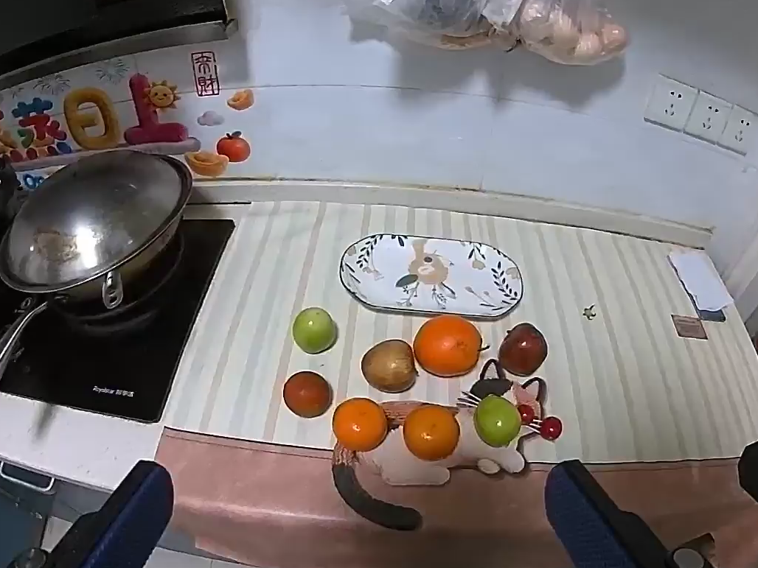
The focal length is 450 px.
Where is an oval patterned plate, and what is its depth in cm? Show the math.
Pixel: (389, 272)
Edge pixels: (339, 268), (522, 283)
Apparent size = √((522 − 339)² + (283 − 268)²) = 184 px
Physical size ≈ 28.6 cm
Distance from the camera = focal length × physical size ÷ apparent size = 450 × 28.6 ÷ 184 = 69.9 cm
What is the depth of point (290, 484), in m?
0.501
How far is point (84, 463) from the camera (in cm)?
50.1
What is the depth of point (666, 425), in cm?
53.7
